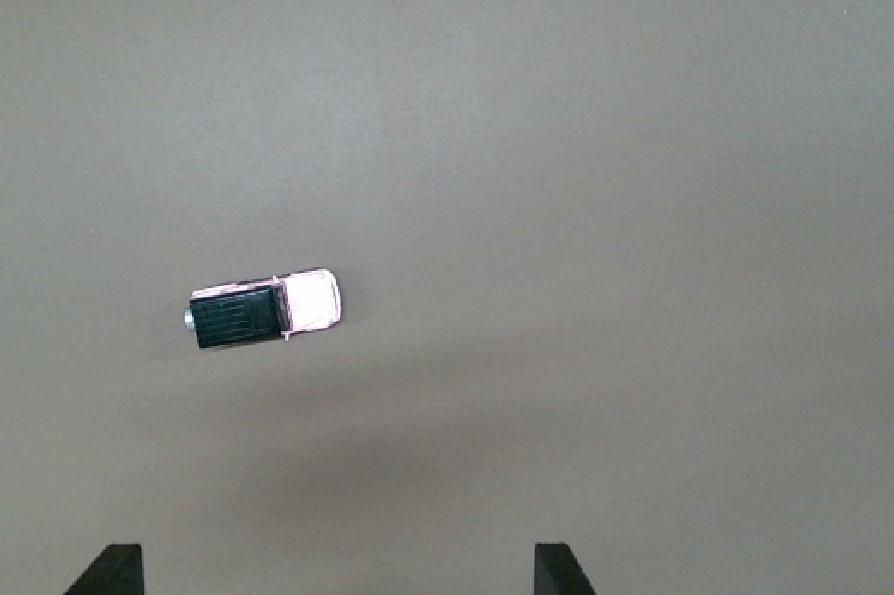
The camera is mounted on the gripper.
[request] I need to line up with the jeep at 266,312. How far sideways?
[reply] Approximately 8.7 cm left.
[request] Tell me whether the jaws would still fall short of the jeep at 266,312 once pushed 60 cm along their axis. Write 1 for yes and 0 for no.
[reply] 0
